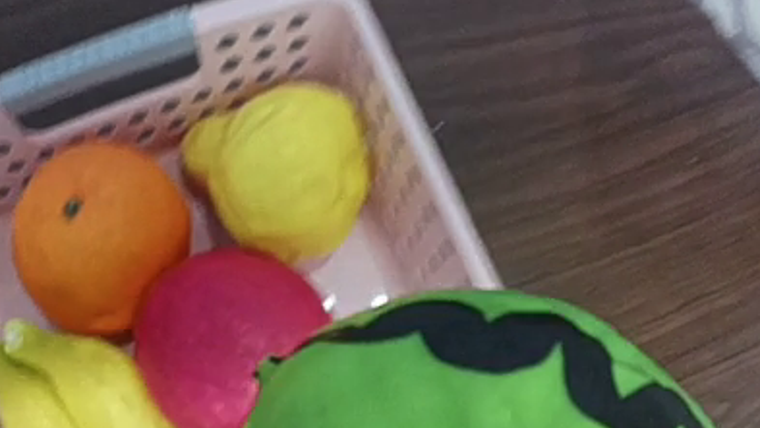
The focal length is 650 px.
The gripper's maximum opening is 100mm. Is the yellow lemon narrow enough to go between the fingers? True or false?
true

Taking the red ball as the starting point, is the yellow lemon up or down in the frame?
up

